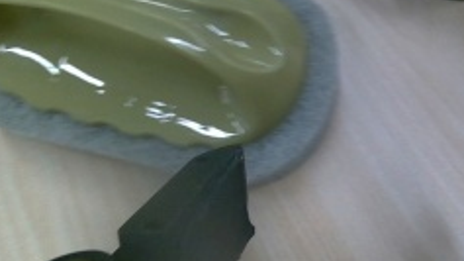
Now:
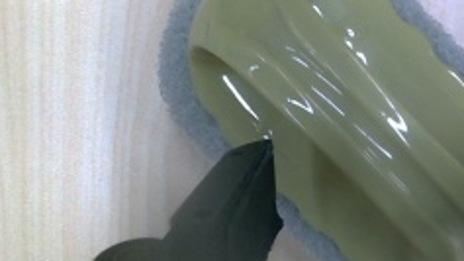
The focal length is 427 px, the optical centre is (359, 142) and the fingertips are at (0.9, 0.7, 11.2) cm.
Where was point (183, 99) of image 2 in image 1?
out of view
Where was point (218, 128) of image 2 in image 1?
[24, 101]
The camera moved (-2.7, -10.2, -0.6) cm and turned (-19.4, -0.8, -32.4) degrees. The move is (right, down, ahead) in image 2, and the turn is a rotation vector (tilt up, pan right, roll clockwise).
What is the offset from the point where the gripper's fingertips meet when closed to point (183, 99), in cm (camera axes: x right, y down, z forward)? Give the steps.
Same point in image 1: out of view, so can't triangulate
Depth ≈ 13.4 cm
Right of the camera = (x − centre x) × depth / focal length = (183 − 359) × 13.4 / 427 = -5.5 cm
Down from the camera = (y − centre y) × depth / focal length = (99 − 142) × 13.4 / 427 = -1.3 cm
Offset = (right, down, depth) − fingertips = (-5.5, -1.3, 13.4) − (0.9, 0.7, 11.2) = (-6.4, -2.0, 2.2) cm
Between the fingers? no
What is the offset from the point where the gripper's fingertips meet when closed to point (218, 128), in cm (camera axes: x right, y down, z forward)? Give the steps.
Same point in image 1: (24, 101)
Lens distortion: small
With the camera's turn undone = (24, 101) rotated by (19.4, 0.8, 32.4) degrees = (104, -259)
Disparity in y = -259 − 128 = -387 px
Pixels from centre = -259 − 142 = -401 px
Depth = (focal length × move down − pixels from centre × move ahead) / disparity = (427 × (-10.2) − (-401) × (-0.6)) / (-387) = (-4355.4 − 240.6) / (-387) = -4596 / (-387) = 11.9 cm
Right of the camera = (x − centre x) × depth / focal length = (218 − 359) × 11.9 / 427 = -3.9 cm
Down from the camera = (y − centre y) × depth / focal length = (128 − 142) × 11.9 / 427 = -0.4 cm
Offset = (right, down, depth) − fingertips = (-3.9, -0.4, 11.9) − (0.9, 0.7, 11.2) = (-4.8, -1.1, 0.7) cm
Between the fingers? maybe
